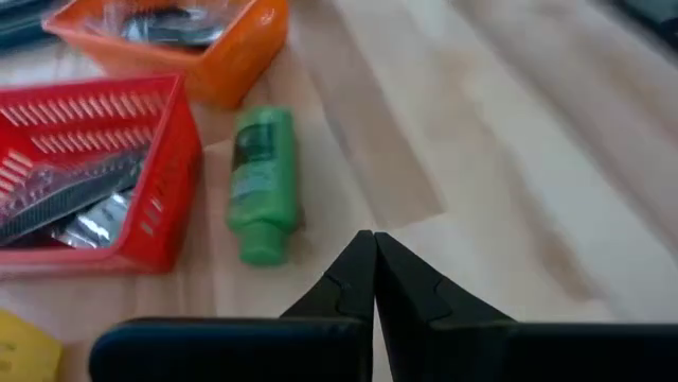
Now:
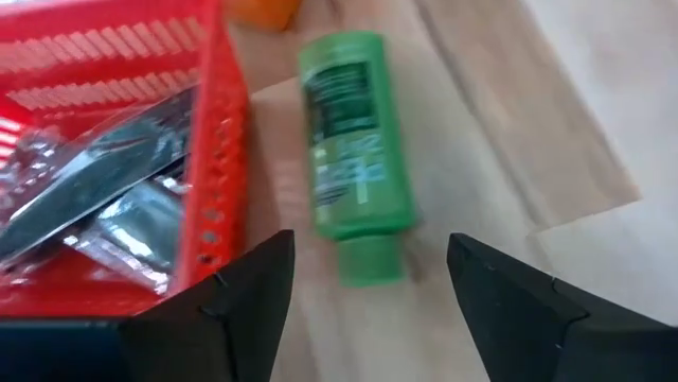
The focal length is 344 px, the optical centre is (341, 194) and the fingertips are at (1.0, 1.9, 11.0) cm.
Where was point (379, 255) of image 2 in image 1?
[266, 236]
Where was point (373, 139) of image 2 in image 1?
[271, 166]
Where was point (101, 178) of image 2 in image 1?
[82, 192]
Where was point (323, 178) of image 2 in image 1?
[236, 189]
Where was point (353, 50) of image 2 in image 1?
[270, 116]
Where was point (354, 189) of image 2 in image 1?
[253, 193]
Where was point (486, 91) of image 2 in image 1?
[357, 146]
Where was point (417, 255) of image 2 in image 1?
[301, 248]
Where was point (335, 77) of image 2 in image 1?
[252, 131]
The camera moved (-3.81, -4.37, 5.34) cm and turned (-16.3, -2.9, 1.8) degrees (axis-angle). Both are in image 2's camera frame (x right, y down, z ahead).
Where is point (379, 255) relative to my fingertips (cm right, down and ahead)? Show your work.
Match in image 1: (266, 236)
Lens distortion: small
Corrected for the turn = (266, 236) rotated by (16.3, 2.9, -1.8) degrees = (284, 140)
Parallax in y = 140 - 255 = -115 px
Pixels from centre = 140 - 194 = -54 px
Depth = (focal length * move down - pixels from centre * move ahead) / parallax = (344 * (-4.37) - (-54) * 5.34) / (-115) = (-1503.28 - (-288.36)) / (-115) = -1214.92 / (-115) = 10.6 cm
Right of the camera = (x - centre x) * depth / focal length = (379 - 341) * 10.6 / 344 = 1.2 cm
Down from the camera = (y - centre y) * depth / focal length = (255 - 194) * 10.6 / 344 = 1.9 cm
From the fingertips = (right, down, depth) - fingertips = (1.2, 1.9, 10.6) - (1.0, 1.9, 11.0) = (0.2, 0.0, -0.4) cm
Between the fingers? yes
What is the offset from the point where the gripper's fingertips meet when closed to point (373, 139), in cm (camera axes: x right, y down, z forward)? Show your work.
Match in image 1: (271, 166)
Lens distortion: small
Corrected for the turn = (271, 166) rotated by (16.3, 2.9, -1.8) degrees = (283, 65)
Parallax in x = 283 - 373 = -90 px
Pixels from centre = 283 - 341 = -58 px
Depth = (focal length * move right - pixels from centre * move ahead) / parallax = (344 * (-3.81) - (-58) * 5.34) / (-90) = (-1310.64 - (-309.72)) / (-90) = -1000.92 / (-90) = 11.1 cm
Right of the camera = (x - centre x) * depth / focal length = (373 - 341) * 11.1 / 344 = 1.0 cm
Down from the camera = (y - centre y) * depth / focal length = (139 - 194) * 11.1 / 344 = -1.8 cm
From the fingertips = (right, down, depth) - fingertips = (1.0, -1.8, 11.1) - (1.0, 1.9, 11.0) = (0.0, -3.7, 0.1) cm
Between the fingers? no
